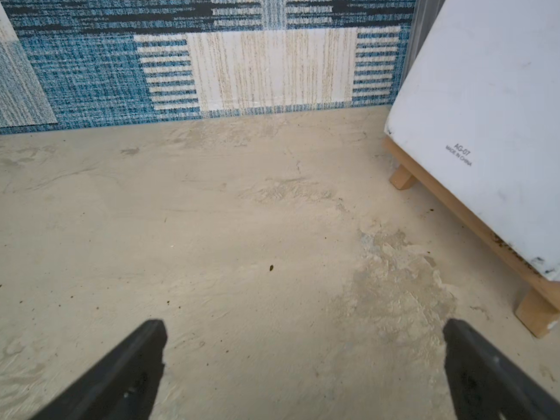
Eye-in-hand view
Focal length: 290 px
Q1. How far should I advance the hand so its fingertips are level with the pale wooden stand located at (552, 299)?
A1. 6.5 cm.

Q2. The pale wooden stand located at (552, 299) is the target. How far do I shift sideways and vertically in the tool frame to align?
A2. Right by 15.0 cm; down by 5.6 cm.

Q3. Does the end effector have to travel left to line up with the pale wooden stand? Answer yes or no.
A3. No.

